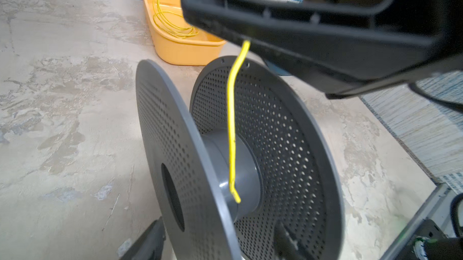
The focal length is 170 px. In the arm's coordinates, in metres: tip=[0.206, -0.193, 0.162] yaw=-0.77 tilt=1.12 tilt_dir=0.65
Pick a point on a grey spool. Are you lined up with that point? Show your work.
Grey spool: pixel (278, 131)
Spot straight below the gripper: (179, 251)
Error right in the picture ≈ 0.031 m
Error up in the picture ≈ 0.051 m
Picture right, in the arm's axes = (cos(yaw), sin(yaw)) = (cos(-0.77), sin(-0.77)) = (0.718, -0.696)
Picture up, in the arm's axes = (-sin(yaw), cos(yaw)) = (0.696, 0.718)
Move = error right · picture right + error up · picture up = 0.031 · (0.718, -0.696) + 0.051 · (0.696, 0.718) = (0.058, 0.015) m
Target = tip + move = (0.206, -0.193) + (0.058, 0.015) = (0.264, -0.178) m
Length of the move = √(0.058² + 0.015²) = 0.060 m
Lined up (within 0.02 m)? 0.060 ≥ 0.02, so no
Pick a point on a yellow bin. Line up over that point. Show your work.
Yellow bin: pixel (193, 51)
Spot straight below the gripper: (179, 251)
Error right in the picture ≈ -0.021 m (measured parallel to the ground, though from here the point appears right of the landing spot)
Error up in the picture ≈ 0.316 m
Picture right, in the arm's axes = (cos(yaw), sin(yaw)) = (cos(-0.77), sin(-0.77)) = (0.718, -0.696)
Picture up, in the arm's axes = (-sin(yaw), cos(yaw)) = (0.696, 0.718)
Move = error right · picture right + error up · picture up = -0.021 · (0.718, -0.696) + 0.316 · (0.696, 0.718) = (0.205, 0.242) m
Target = tip + move = (0.206, -0.193) + (0.205, 0.242) = (0.411, 0.049) m
Length of the move = √(0.205² + 0.242²) = 0.317 m
Lined up before the move (within 0.02 m)? 0.317 ≥ 0.02, so no
